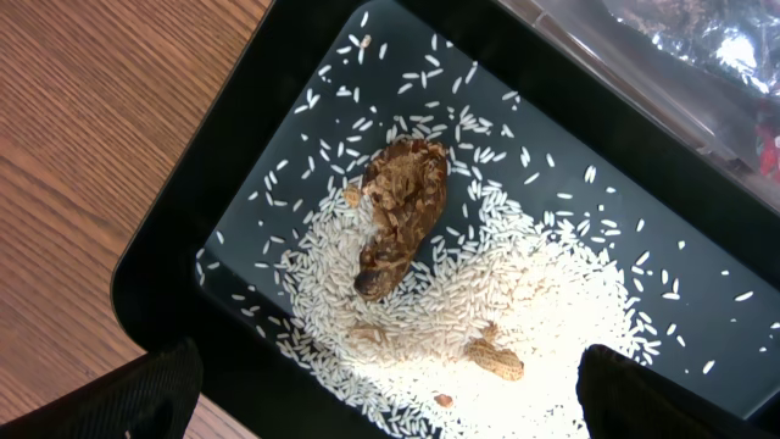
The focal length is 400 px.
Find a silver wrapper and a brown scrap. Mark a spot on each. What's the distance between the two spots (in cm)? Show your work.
Silver wrapper: pixel (683, 29), depth ≈ 13.1 cm
Brown scrap: pixel (396, 214), depth ≈ 15.2 cm
Gap in the image plane ≈ 11.3 cm
Depth gap = 15.2 − 13.1 = 2.1 cm
Distance = √(gap in the image plane² + depth gap²) = √(11.3² + 2.1²) = 11.5 cm
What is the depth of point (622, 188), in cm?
16.4
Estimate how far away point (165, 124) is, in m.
0.19
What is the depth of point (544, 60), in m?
0.13
